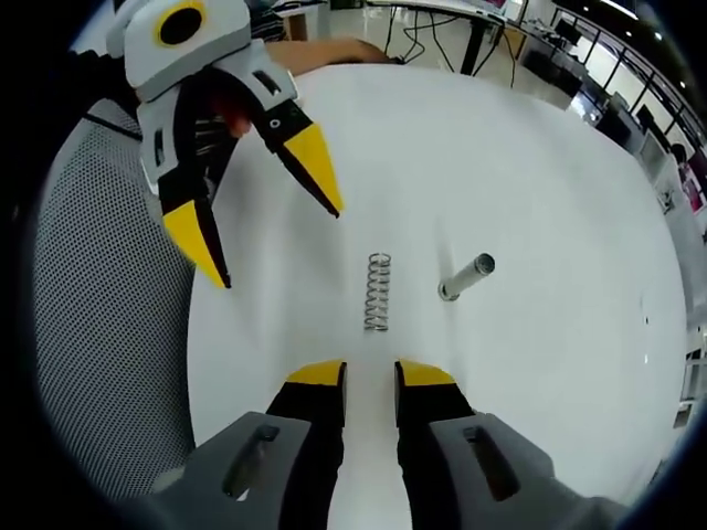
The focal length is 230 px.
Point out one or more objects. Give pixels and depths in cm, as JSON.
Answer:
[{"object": "spring", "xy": [378, 289], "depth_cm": 16.2}, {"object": "pin", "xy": [466, 277], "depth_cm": 12.4}]

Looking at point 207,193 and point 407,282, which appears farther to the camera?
point 407,282

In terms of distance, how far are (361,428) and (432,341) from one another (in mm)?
77

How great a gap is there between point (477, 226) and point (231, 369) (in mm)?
227

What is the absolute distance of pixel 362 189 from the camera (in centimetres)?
19.5

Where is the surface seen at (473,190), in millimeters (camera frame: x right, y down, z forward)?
(105, -68, 198)

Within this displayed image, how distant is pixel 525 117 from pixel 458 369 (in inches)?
15.75

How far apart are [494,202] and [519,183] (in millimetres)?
57

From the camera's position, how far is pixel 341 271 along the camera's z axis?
16.8 cm

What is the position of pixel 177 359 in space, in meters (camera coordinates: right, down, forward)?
(-0.173, 0.091, 0.153)

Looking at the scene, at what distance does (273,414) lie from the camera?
2.61 inches

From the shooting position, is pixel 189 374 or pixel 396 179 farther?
pixel 396 179

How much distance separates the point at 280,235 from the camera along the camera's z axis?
0.585ft

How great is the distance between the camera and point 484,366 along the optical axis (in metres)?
0.141

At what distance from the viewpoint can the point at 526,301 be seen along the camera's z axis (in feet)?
0.519

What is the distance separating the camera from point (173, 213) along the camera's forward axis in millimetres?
86

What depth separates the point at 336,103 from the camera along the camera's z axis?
9.83 inches

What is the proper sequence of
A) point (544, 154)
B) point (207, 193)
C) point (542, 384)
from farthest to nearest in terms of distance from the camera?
point (544, 154)
point (542, 384)
point (207, 193)
